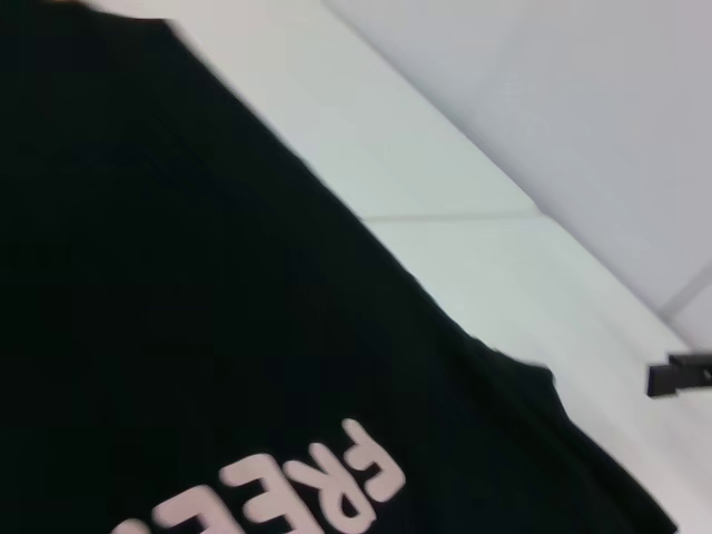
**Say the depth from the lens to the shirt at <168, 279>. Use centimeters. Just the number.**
40.1

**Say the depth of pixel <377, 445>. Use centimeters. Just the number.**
39.7

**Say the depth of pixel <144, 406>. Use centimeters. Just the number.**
32.5

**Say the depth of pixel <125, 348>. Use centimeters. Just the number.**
34.5

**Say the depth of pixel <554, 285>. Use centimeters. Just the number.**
74.2

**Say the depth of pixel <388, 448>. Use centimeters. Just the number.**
40.0

